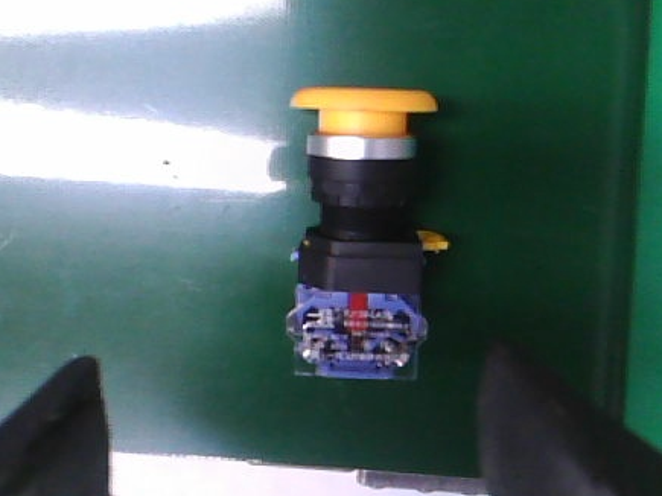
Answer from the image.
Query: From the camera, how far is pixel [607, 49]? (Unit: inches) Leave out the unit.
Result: 8.5
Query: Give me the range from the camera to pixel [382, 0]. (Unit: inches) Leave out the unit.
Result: 8.5
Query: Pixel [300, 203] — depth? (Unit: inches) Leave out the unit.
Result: 8.8
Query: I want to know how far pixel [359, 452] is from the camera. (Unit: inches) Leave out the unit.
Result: 9.1
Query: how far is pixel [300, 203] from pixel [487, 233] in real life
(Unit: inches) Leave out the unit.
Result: 2.2
